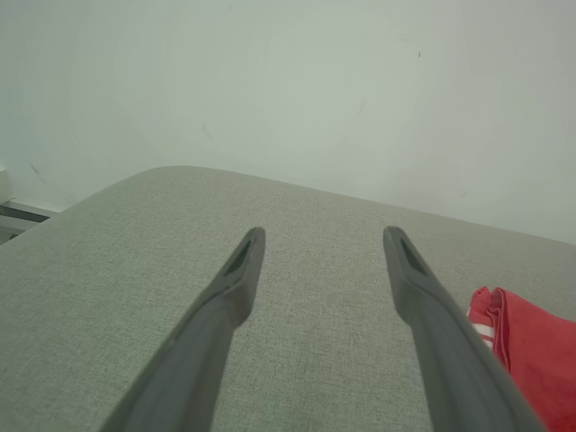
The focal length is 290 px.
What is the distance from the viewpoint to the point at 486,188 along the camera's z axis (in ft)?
1.939

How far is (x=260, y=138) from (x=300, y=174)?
11.6 cm

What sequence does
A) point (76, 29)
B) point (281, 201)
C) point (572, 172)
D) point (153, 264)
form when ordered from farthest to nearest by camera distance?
point (76, 29) → point (572, 172) → point (281, 201) → point (153, 264)

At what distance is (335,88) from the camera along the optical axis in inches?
22.54

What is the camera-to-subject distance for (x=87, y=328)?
228 mm

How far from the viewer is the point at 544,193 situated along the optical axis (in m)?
0.567

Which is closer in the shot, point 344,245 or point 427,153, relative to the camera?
point 344,245

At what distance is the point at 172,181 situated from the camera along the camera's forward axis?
464 millimetres

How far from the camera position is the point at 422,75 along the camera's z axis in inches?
20.87

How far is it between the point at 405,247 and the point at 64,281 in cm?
29.7

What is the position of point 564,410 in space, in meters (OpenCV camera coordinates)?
(0.188, 0.133, 0.163)

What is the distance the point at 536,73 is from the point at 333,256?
0.539 m

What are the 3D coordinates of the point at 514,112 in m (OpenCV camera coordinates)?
(0.440, -0.204, 0.518)

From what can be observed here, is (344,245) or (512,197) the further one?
(512,197)

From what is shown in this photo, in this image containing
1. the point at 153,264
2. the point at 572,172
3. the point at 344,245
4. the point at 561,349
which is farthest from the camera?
the point at 572,172

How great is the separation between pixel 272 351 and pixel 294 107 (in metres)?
0.506

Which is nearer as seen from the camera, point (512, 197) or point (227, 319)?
point (227, 319)

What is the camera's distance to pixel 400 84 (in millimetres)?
544

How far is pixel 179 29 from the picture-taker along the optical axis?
0.589 metres

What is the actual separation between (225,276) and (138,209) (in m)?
0.338

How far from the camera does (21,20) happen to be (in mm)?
648

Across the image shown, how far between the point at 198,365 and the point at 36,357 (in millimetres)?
219

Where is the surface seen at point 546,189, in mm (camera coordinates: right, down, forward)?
(561, -60, 563)
